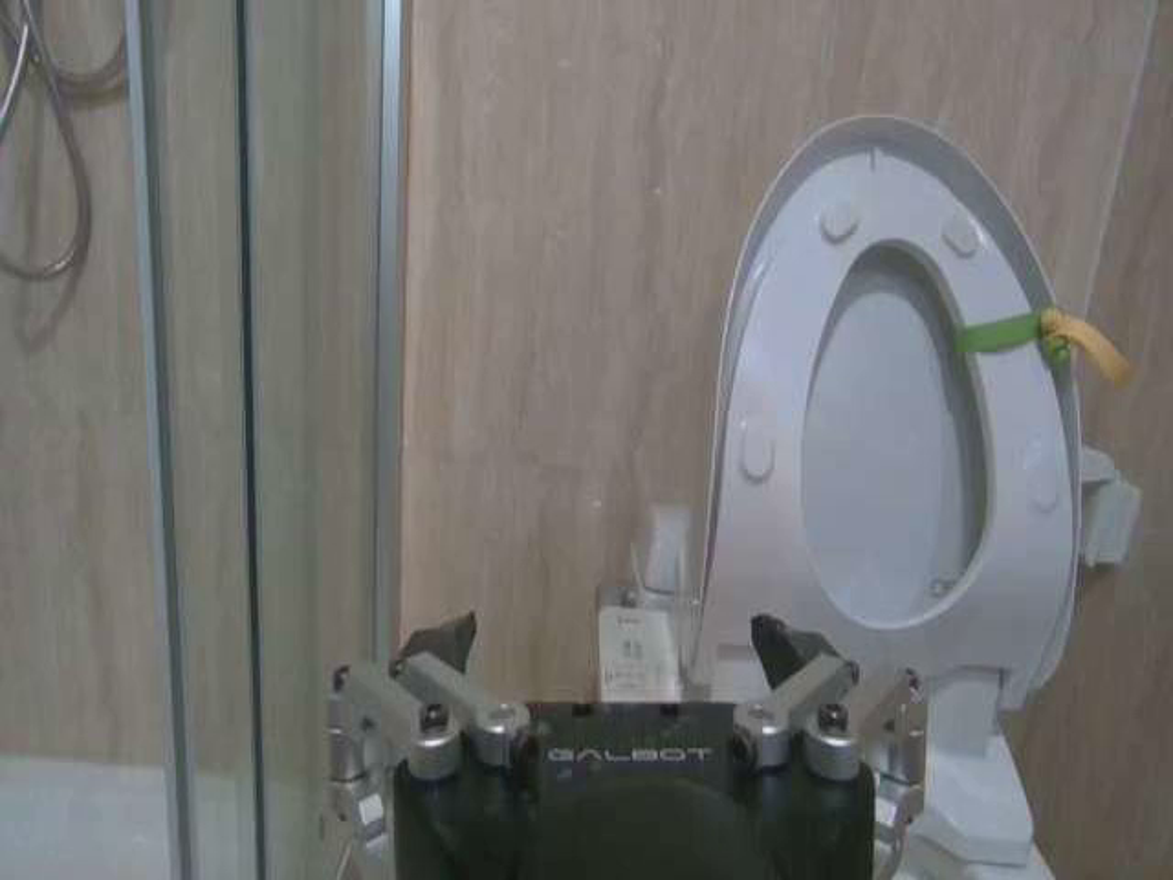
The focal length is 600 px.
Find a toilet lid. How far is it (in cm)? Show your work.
Pixel: (893, 499)
Edge pixels: (719, 393), (1077, 421)
Apparent size = √((1077 - 719)² + (421 - 393)²) = 359 px
Actual size ≈ 37.1 cm
Distance = focal length · actual size / apparent size = 600 · 37.1 / 359 = 62.0 cm
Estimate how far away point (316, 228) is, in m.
0.687
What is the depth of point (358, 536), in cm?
87.3
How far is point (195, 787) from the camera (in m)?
0.505
